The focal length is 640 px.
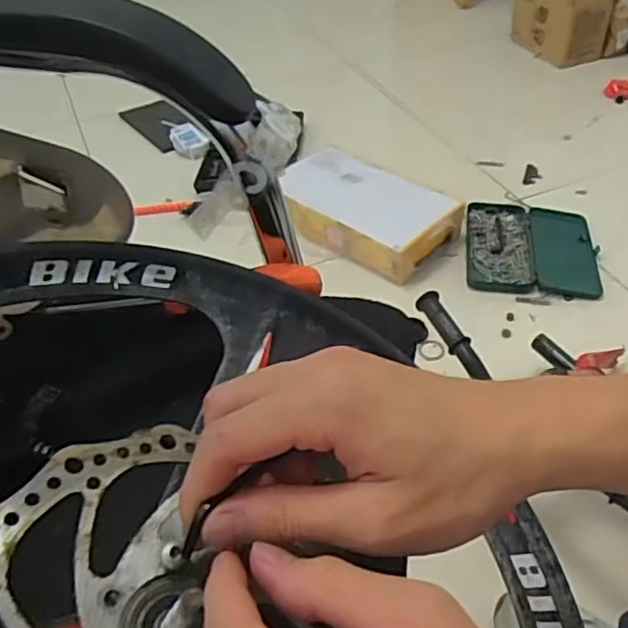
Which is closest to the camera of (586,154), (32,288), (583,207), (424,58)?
(32,288)

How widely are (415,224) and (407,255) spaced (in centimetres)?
16.4

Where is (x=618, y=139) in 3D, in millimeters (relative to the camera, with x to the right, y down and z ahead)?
(757, -433, 1514)

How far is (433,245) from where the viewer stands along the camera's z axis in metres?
1.16

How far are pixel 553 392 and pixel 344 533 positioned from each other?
0.315 ft

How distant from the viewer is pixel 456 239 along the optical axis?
4.020 feet

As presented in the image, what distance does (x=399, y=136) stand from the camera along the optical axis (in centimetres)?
169.1

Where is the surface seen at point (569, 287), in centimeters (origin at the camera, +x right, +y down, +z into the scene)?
(46.5, -4.8, 113.1)

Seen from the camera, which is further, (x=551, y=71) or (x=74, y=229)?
(x=551, y=71)

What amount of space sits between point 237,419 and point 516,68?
6.423 feet

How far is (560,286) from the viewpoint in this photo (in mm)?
1133

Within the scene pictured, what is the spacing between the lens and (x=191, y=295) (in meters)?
0.38

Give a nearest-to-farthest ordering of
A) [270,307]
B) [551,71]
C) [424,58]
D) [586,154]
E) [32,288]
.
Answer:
1. [32,288]
2. [270,307]
3. [586,154]
4. [551,71]
5. [424,58]

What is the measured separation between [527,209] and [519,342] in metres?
0.37

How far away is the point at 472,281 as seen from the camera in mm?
1147

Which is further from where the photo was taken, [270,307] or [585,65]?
[585,65]

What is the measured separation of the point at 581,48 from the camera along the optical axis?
1.78m

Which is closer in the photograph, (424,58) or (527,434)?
(527,434)

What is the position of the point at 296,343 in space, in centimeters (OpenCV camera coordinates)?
(-1.0, 1.7, 38.5)

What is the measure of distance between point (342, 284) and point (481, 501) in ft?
3.21

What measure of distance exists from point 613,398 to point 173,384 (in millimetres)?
262

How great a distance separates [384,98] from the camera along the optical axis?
5.726 ft

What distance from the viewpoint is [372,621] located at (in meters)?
0.19
